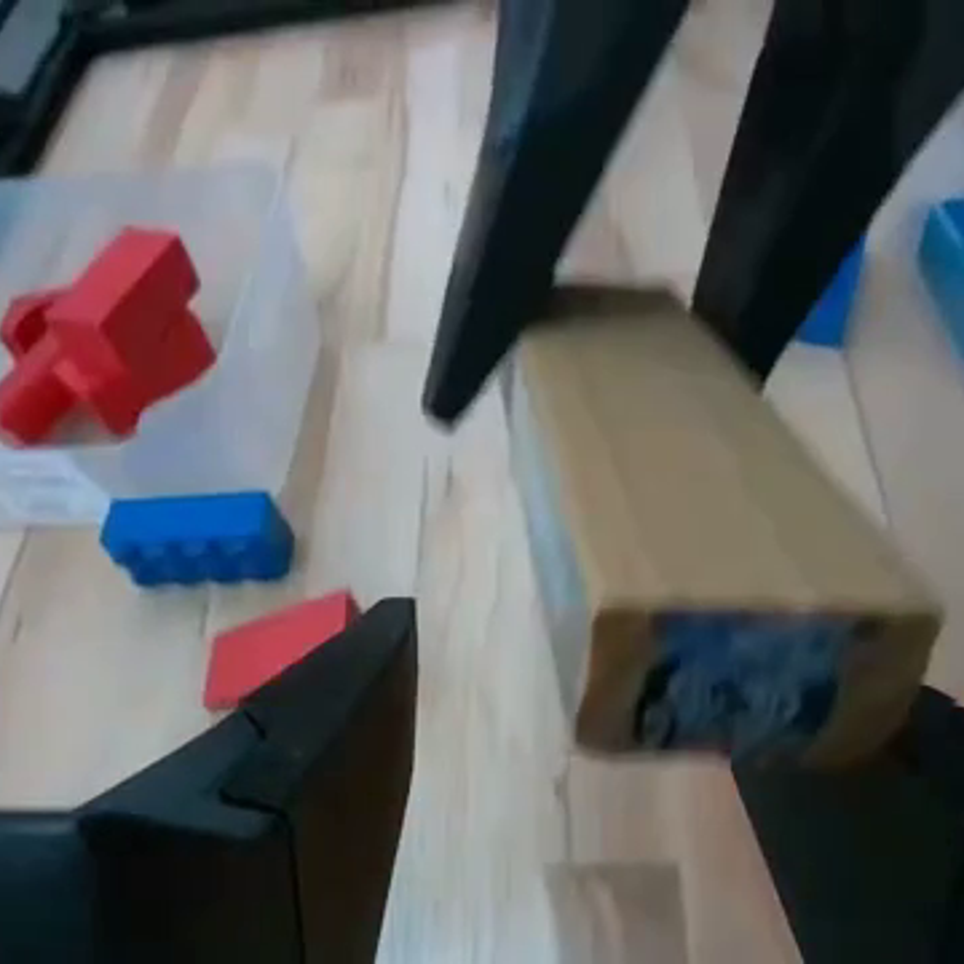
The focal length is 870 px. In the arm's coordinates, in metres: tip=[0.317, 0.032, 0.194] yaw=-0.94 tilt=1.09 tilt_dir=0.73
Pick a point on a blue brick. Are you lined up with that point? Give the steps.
Blue brick: at (186, 539)
Going straight down, the gripper lands at: (562, 641)
Gap right in the image ≈ -0.148 m
Gap up in the image ≈ 0.142 m
Image right, in the arm's axes = (cos(yaw), sin(yaw)) = (cos(-0.94), sin(-0.94)) = (0.590, -0.808)
Image up, in the arm's axes = (-sin(yaw), cos(yaw)) = (0.808, 0.590)
Move = gap right · image right + gap up · image up = -0.148 · (0.590, -0.808) + 0.142 · (0.808, 0.590) = (0.027, 0.203) m
New position = tip + move = (0.317, 0.032) + (0.027, 0.203) = (0.344, 0.235) m
Length of the move = √(0.027² + 0.203²) = 0.205 m
Lined up (within 0.02 m)? 0.205 ≥ 0.02, so no
